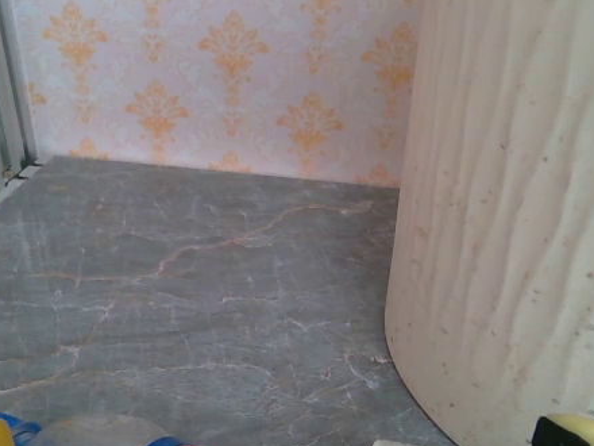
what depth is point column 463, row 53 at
I'd say 18.6 centimeters.
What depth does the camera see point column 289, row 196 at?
44.0 centimeters from the camera.
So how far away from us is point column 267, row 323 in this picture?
Somewhere near 29.9 centimeters.
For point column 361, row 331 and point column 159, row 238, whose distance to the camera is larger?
It would be point column 159, row 238.
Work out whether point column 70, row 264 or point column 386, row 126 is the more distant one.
Farther: point column 386, row 126
